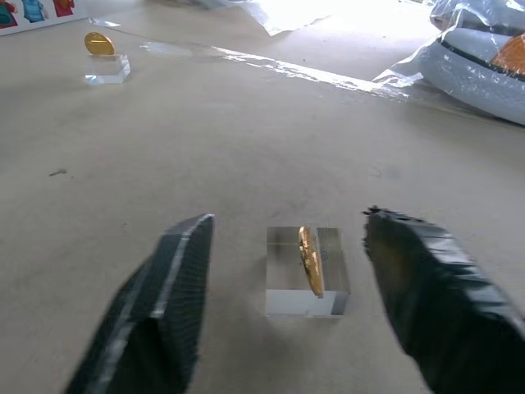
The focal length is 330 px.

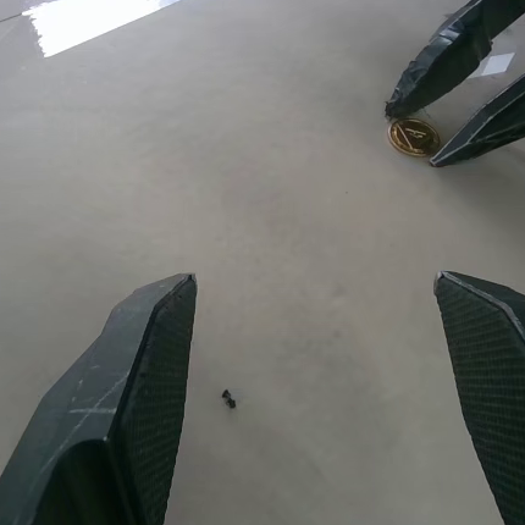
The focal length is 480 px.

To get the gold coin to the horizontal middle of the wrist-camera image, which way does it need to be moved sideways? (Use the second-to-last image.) right
